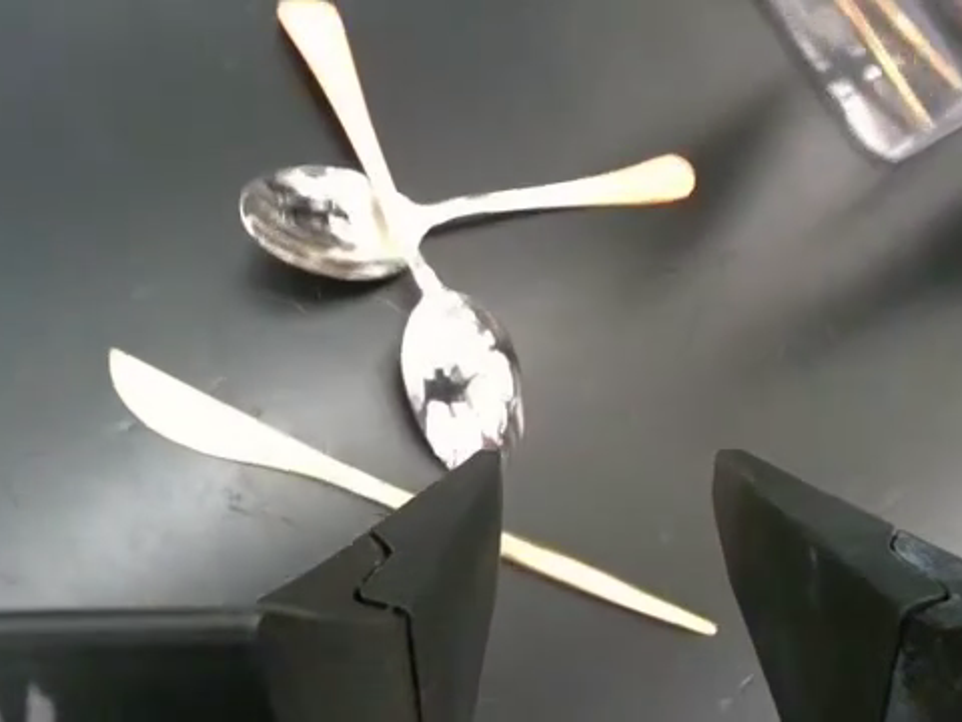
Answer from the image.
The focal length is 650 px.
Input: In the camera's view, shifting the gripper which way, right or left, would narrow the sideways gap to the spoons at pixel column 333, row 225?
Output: Left
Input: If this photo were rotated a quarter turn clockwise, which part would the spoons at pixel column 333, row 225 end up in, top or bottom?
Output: Top
